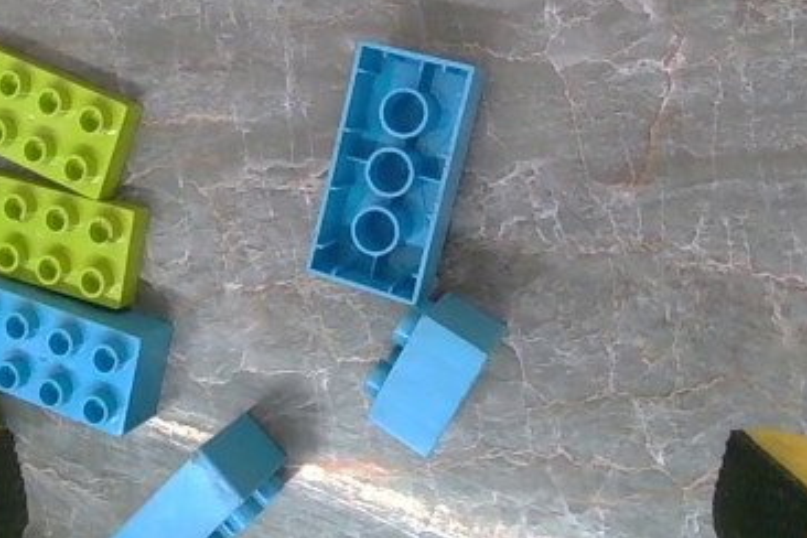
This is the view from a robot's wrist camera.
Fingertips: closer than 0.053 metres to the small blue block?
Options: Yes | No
No
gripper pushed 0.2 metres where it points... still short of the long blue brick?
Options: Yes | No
No
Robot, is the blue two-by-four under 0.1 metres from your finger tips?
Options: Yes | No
No
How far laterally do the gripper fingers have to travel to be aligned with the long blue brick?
Right: 0.008 metres
